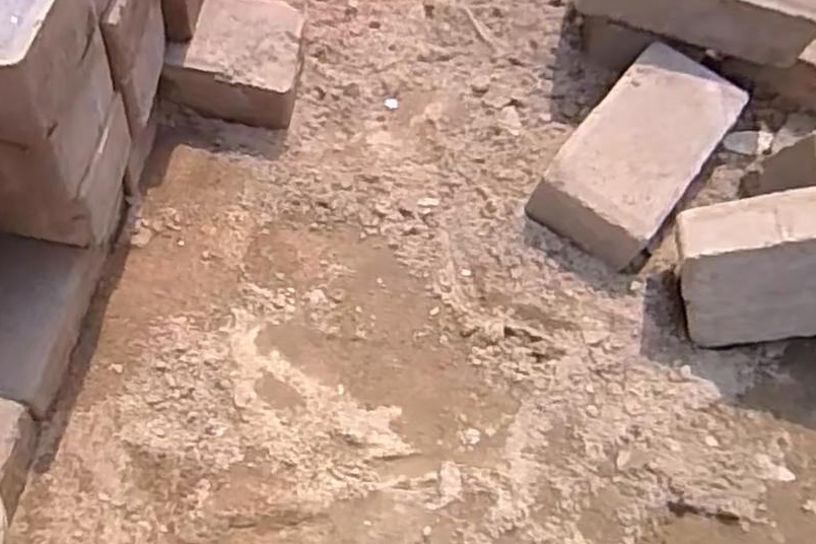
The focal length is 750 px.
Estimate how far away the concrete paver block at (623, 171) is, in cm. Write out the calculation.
Edges: (697, 62), (571, 245)
Real size ≈ 20.2 cm
Size in the image = √((697 − 571)² + (245 − 62)²) = 222 px
Depth = focal length × real size ÷ size in the image = 750 × 20.2 ÷ 222 = 68.2 cm
